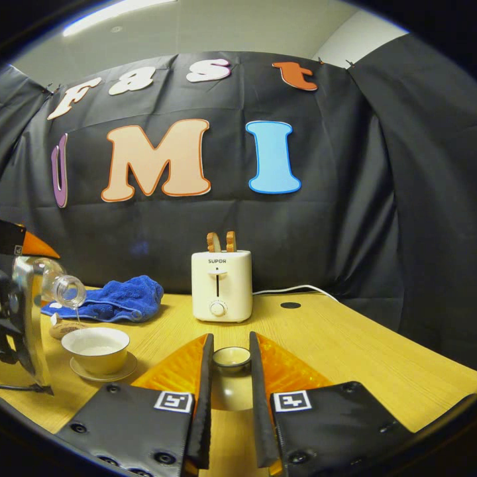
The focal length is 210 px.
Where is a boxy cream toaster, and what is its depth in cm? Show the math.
Position in the image: (220, 267)
Endpoints: (191, 277), (251, 277)
Span in pixels = 251 - 191 = 60 px
Real span ≈ 13.0 cm
Depth = focal length * real span / span in pixels = 210 * 13.0 / 60 = 45.5 cm
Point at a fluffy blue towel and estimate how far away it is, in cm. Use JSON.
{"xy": [126, 300], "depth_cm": 43.7}
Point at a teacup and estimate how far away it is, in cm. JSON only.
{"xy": [97, 345], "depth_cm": 20.4}
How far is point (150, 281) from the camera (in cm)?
53.2
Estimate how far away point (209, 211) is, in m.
0.680
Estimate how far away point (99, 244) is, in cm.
67.1
